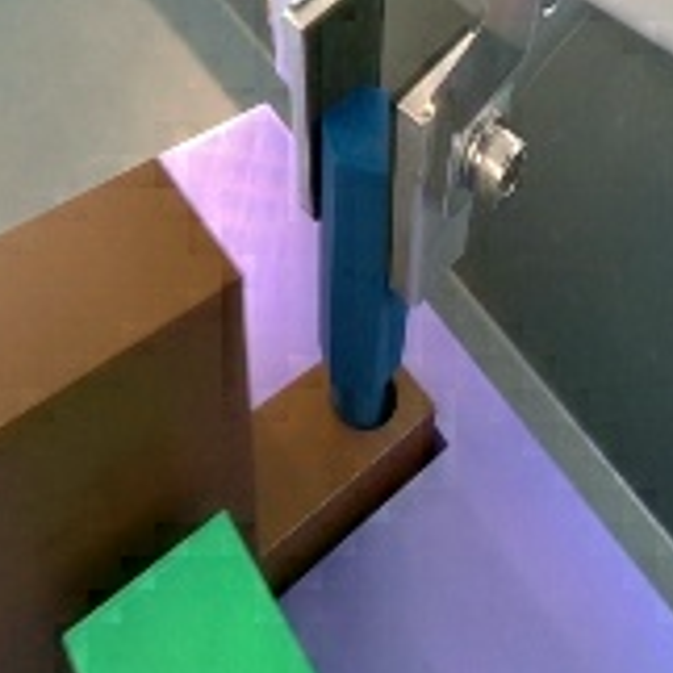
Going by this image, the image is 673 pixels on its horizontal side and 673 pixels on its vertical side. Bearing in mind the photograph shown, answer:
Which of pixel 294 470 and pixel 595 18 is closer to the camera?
pixel 294 470

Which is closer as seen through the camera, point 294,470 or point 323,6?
point 323,6

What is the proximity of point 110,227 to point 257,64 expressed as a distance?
0.28m

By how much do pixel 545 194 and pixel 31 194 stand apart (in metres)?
0.23

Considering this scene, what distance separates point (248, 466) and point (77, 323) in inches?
1.75

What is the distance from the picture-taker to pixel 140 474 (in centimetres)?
10.9

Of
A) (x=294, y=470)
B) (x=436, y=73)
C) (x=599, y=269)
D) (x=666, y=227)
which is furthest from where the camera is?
(x=599, y=269)

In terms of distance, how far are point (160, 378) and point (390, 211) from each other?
0.186 ft

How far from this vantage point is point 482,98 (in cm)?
11.1

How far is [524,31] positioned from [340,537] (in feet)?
0.37

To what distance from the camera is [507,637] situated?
0.536 ft

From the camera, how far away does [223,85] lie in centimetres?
35.3

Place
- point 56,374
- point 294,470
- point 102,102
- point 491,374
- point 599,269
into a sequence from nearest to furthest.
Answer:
point 56,374, point 294,470, point 599,269, point 491,374, point 102,102

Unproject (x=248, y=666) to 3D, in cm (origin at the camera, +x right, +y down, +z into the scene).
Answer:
(-1.4, 3.9, 10.1)

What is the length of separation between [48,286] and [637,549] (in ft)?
0.72

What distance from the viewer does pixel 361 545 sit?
0.17m

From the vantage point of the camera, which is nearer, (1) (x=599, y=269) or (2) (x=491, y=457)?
(2) (x=491, y=457)

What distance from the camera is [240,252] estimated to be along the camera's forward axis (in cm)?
22.0

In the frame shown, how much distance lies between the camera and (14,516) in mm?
95

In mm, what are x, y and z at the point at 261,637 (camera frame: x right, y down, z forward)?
(-12, 36, 103)

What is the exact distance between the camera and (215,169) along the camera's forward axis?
239 millimetres

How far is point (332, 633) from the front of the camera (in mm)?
160

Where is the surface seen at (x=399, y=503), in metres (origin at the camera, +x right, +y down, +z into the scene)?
(0.017, 0.035, 0.180)
